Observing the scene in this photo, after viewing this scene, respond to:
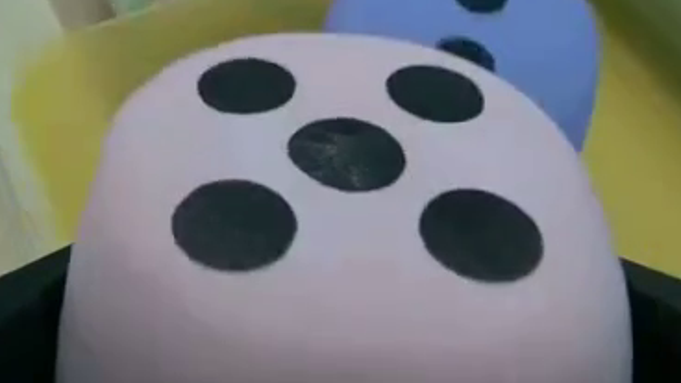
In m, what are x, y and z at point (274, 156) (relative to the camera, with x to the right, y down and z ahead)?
(-0.008, -0.004, 0.074)

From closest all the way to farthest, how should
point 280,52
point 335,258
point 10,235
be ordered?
point 335,258
point 280,52
point 10,235

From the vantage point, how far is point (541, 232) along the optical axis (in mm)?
73

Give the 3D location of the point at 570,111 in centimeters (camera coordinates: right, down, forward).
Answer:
(6.2, -2.2, 16.9)

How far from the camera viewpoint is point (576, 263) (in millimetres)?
73

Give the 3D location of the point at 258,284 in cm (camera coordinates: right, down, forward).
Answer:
(-0.9, 1.0, 6.4)

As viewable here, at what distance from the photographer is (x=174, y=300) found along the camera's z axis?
0.064 meters

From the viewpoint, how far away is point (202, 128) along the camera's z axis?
0.249 feet

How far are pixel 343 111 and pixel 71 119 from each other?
0.134 m

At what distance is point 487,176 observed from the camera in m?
0.076

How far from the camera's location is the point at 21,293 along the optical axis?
0.078 m

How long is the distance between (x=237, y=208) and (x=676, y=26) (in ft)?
0.862

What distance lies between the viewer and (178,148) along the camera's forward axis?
0.242ft

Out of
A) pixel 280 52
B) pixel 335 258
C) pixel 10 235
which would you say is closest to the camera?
pixel 335 258

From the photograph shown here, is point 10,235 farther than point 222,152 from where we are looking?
Yes

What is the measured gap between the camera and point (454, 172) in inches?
2.96

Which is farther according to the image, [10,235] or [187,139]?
[10,235]

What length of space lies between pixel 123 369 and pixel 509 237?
46mm

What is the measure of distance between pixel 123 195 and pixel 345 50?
3.9 cm

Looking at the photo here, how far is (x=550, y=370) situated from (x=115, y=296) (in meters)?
0.048

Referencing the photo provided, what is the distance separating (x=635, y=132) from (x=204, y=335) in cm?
24.7

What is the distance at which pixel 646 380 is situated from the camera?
9.0 cm
